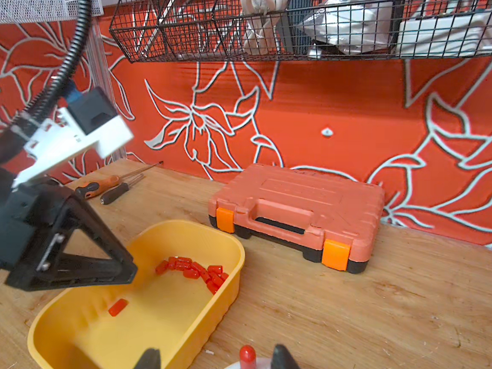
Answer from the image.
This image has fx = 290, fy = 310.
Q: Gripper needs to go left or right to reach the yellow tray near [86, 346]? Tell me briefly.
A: Confirmed: left.
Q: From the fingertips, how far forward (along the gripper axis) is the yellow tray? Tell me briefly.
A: It's 6.9 in.
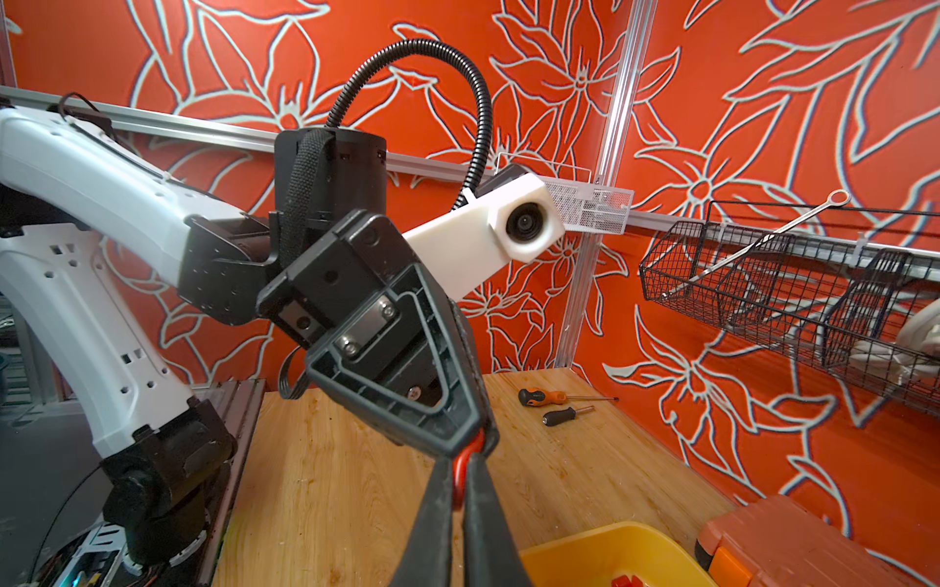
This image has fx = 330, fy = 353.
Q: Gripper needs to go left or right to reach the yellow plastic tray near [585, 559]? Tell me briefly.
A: Confirmed: right.
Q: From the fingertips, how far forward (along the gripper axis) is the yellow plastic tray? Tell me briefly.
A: It's 5.6 in.
